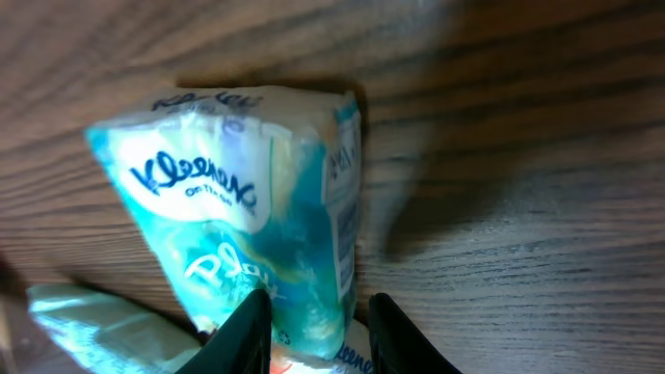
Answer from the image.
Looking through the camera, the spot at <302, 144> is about 63 mm away.
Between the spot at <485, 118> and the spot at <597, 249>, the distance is 43 mm.
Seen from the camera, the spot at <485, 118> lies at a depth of 70 mm.
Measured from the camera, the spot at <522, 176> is 74 mm away.
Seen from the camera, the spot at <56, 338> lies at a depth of 187 mm.
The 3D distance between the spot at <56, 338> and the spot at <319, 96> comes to 217 mm.
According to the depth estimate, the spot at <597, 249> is 79 mm from the camera.
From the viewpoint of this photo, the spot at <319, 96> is 72 mm away.
